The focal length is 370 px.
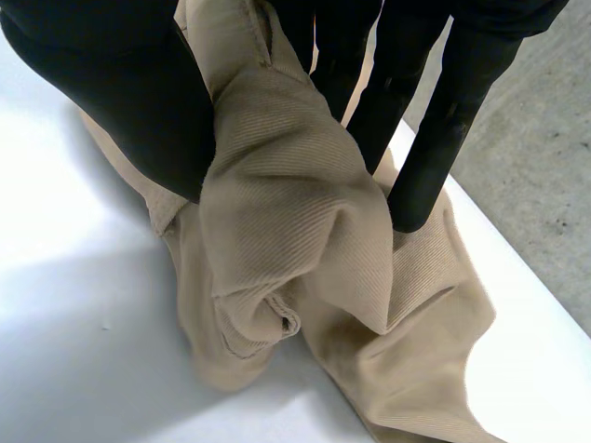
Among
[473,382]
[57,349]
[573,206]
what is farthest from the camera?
[573,206]

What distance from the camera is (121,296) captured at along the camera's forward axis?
208 mm

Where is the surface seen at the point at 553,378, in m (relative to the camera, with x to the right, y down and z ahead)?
(0.291, 0.177, 0.414)

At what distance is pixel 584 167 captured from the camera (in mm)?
529

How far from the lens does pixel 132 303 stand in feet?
0.686

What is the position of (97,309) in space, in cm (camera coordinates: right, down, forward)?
(-10.9, 4.8, 19.9)

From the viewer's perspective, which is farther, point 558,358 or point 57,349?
point 558,358

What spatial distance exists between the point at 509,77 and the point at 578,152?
0.509 feet

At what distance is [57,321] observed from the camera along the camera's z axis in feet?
0.613

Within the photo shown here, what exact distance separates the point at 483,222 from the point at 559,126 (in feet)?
0.585

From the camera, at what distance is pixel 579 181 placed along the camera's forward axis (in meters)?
0.534

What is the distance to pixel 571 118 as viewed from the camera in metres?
0.535

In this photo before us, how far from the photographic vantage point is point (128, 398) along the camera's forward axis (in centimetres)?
18.5

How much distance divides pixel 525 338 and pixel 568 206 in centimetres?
23.8

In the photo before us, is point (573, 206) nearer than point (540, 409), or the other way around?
point (540, 409)

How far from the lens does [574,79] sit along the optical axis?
20.84 inches

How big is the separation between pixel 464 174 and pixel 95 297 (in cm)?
60.7

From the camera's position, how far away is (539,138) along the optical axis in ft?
1.845

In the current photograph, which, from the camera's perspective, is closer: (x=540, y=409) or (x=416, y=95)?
(x=540, y=409)

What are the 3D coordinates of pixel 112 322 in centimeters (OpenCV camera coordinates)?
(-10.1, 5.5, 19.9)

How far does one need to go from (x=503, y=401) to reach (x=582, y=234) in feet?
1.074

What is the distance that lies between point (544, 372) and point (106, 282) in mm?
460

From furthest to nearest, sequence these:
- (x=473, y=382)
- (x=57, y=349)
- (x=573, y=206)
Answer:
(x=573, y=206) > (x=473, y=382) > (x=57, y=349)
